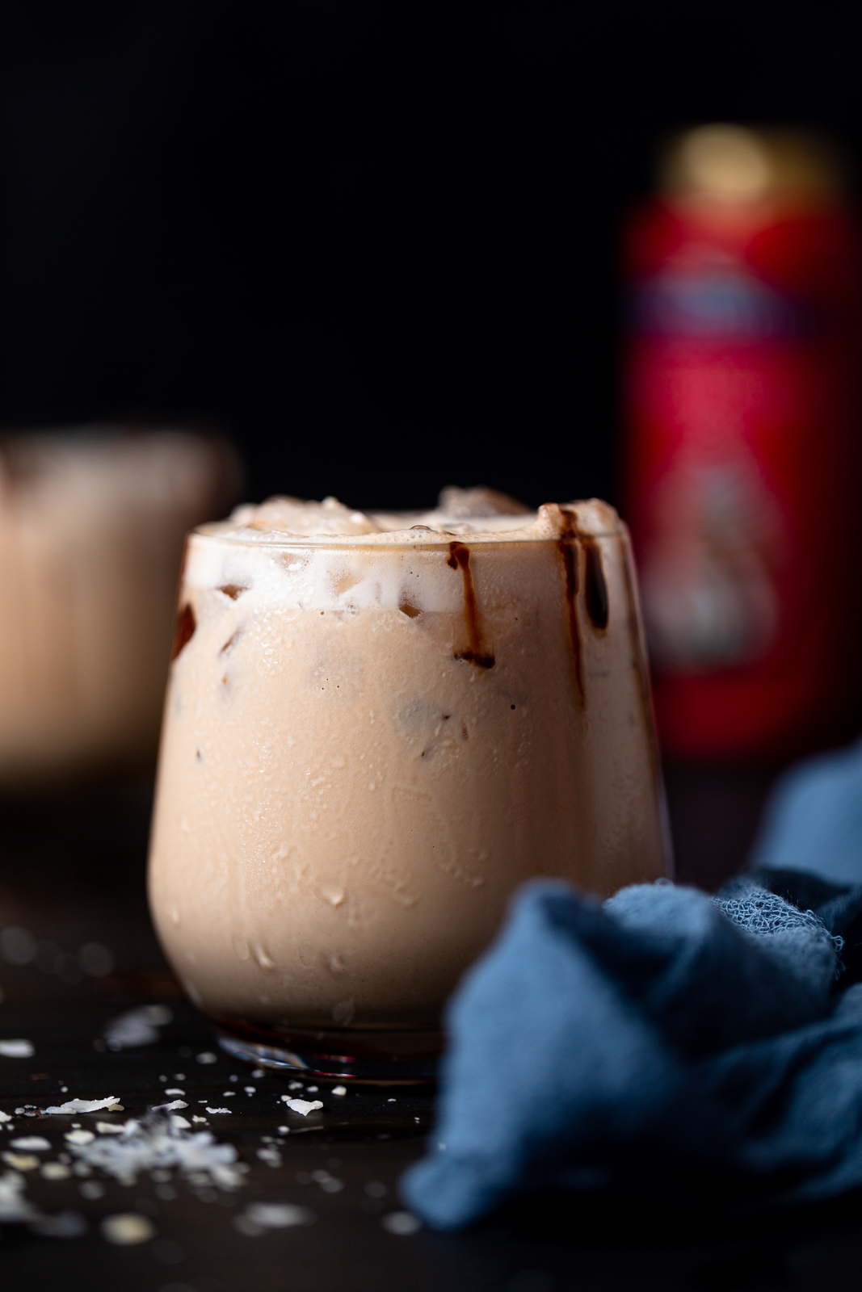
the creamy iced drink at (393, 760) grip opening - 8.0 cm
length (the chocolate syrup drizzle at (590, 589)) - 3.1 cm
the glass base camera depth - 41.1 cm
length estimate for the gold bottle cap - 5.0 cm
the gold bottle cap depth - 69.7 cm
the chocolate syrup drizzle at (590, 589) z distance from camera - 41.0 cm
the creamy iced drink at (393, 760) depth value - 39.4 cm
